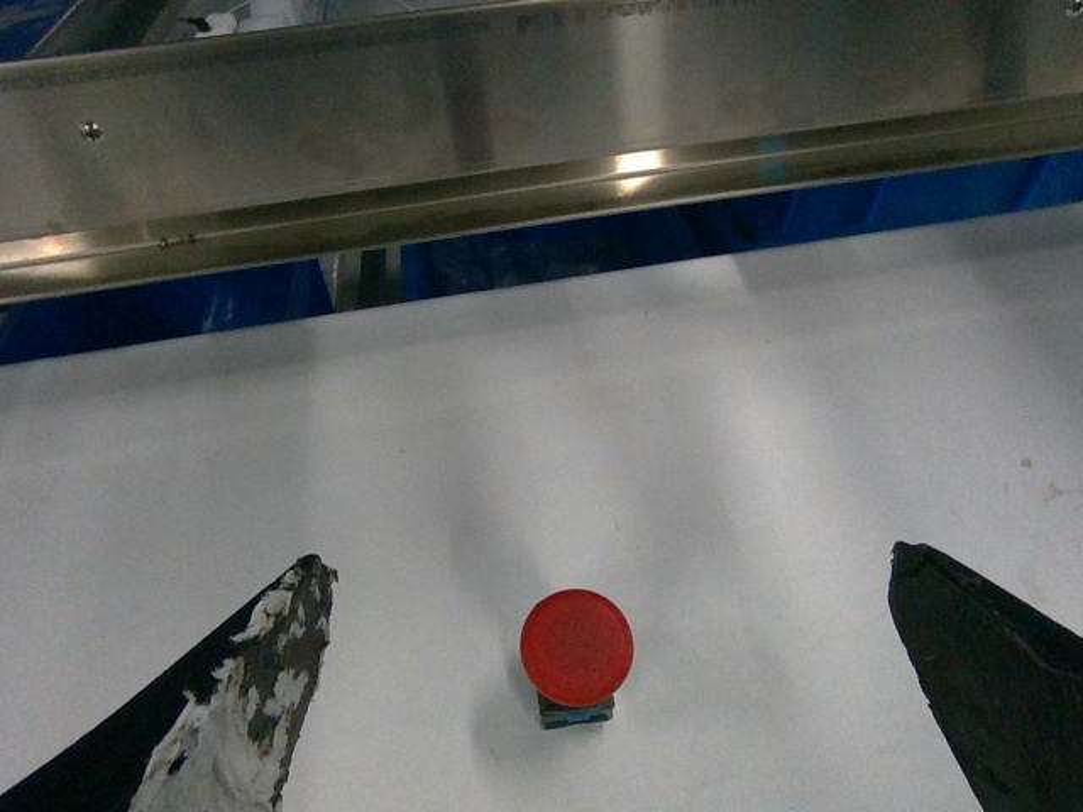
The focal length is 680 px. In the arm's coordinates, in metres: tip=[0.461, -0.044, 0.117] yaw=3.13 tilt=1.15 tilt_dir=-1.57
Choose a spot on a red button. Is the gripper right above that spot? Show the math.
Red button: at (576, 650)
Spot straight below the gripper: (606, 775)
Offset right in the picture ≈ -0.009 m
Offset up in the picture ≈ 0.028 m
Picture right, in the arm's axes = (cos(yaw), sin(yaw)) = (cos(3.13), sin(3.13)) = (-1.000, 0.012)
Picture up, in the arm's axes = (-sin(yaw), cos(yaw)) = (-0.012, -1.000)
Move = offset right × picture right + offset up × picture up = -0.009 × (-1.000, 0.012) + 0.028 × (-0.012, -1.000) = (0.009, -0.028) m
New position = tip + move = (0.461, -0.044) + (0.009, -0.028) = (0.470, -0.072) m
Length of the move = √(0.009² + (-0.028)²) = 0.029 m
Lined up (within 0.02 m)? 0.029 ≥ 0.02, so no
